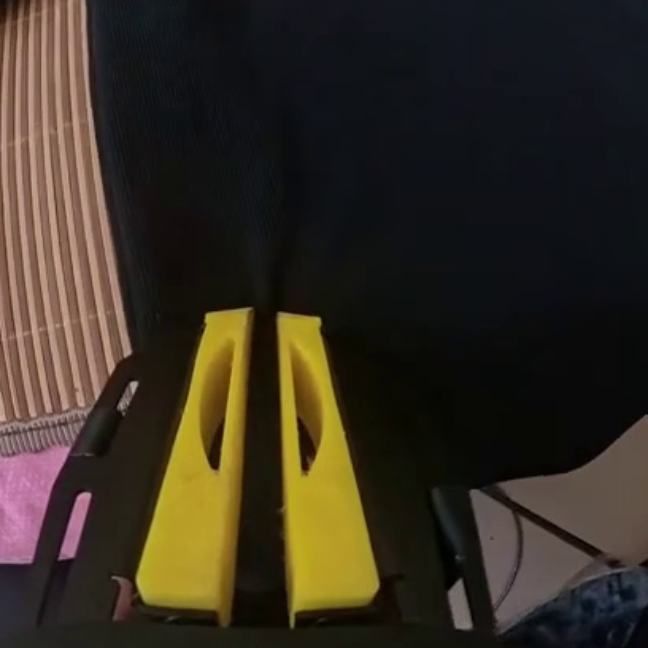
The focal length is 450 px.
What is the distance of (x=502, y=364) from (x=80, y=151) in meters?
0.277

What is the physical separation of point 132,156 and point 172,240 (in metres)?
0.053

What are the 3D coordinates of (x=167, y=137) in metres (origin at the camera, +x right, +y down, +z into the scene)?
(-0.083, -0.102, 0.223)

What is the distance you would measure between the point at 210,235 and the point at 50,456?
14.9 centimetres

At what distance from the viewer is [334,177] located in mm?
241

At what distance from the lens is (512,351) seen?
0.252m

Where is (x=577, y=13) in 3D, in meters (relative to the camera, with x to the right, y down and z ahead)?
(0.216, -0.252, 0.288)

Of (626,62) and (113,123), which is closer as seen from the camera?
(113,123)

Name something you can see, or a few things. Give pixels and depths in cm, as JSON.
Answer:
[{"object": "black long sleeve", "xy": [391, 73], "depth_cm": 25.1}]

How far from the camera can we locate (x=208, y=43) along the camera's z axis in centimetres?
23.1

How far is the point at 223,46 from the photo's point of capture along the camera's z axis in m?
0.233

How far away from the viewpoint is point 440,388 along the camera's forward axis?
0.245 m

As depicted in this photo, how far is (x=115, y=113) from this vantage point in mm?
217

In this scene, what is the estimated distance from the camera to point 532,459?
27.7 cm

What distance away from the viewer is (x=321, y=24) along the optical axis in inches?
9.70

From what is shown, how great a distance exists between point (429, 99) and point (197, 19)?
5.90 inches
